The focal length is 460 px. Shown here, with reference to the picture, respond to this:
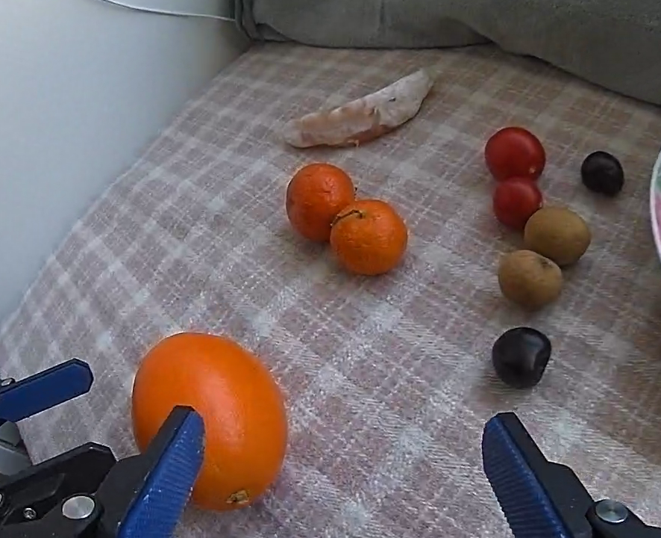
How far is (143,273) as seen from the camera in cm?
29.9

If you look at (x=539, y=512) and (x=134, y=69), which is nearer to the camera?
(x=539, y=512)

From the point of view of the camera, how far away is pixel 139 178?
369mm

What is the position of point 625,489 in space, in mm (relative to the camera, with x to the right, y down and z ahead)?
(115, 84, 137)

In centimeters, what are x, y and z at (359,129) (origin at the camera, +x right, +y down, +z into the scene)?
(1.9, -9.1, 29.0)

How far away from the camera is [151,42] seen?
39.2 cm

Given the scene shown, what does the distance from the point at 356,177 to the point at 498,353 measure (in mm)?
146

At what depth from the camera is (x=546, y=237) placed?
193 millimetres

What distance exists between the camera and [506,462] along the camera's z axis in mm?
90

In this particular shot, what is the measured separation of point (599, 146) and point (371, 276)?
0.518 feet

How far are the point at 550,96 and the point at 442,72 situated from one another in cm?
8.4

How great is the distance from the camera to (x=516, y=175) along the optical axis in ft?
0.722

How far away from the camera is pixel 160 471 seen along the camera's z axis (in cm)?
8.3

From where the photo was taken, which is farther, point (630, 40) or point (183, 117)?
point (183, 117)

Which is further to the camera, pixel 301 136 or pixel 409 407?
pixel 301 136

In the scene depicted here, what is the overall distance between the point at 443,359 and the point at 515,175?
102 millimetres

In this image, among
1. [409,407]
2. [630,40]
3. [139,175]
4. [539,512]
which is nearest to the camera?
[539,512]

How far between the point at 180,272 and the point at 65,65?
0.809 ft

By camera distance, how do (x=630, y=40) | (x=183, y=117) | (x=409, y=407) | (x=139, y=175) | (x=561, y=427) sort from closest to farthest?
(x=561, y=427) → (x=409, y=407) → (x=630, y=40) → (x=139, y=175) → (x=183, y=117)

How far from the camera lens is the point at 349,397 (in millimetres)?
200

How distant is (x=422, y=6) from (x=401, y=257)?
21.2cm

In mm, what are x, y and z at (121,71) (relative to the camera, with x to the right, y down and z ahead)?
(-201, -194, 385)

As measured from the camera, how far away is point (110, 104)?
1.283ft
